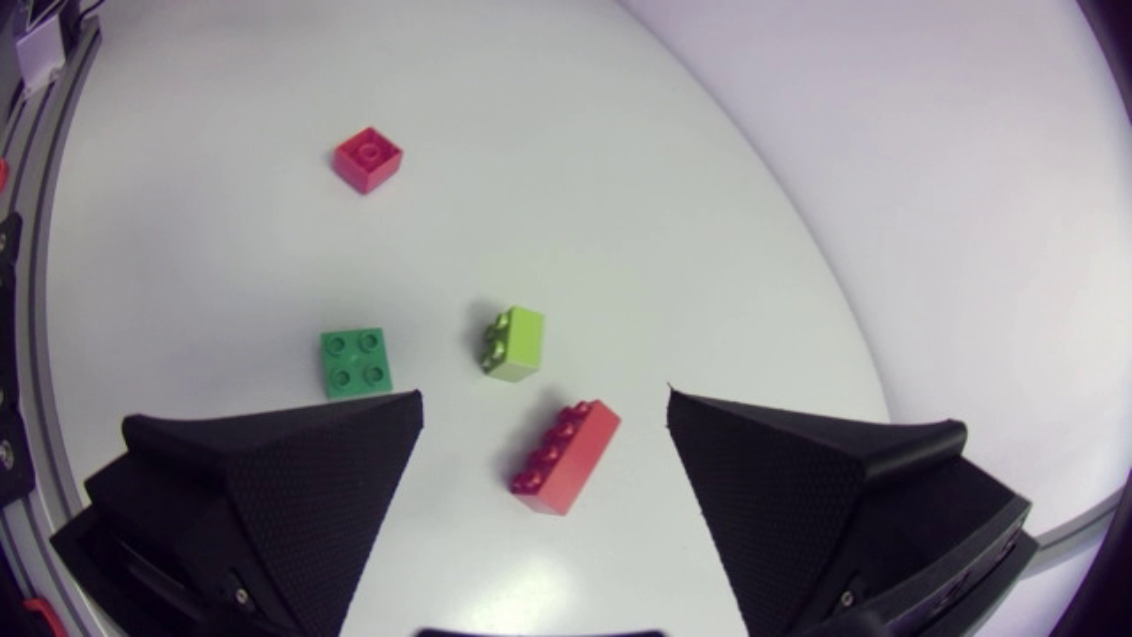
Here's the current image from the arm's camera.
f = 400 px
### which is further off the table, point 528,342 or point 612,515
Point 528,342.

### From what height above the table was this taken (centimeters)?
20.6 cm.

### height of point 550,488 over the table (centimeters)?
3.1 cm.

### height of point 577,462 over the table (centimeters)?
3.0 cm.

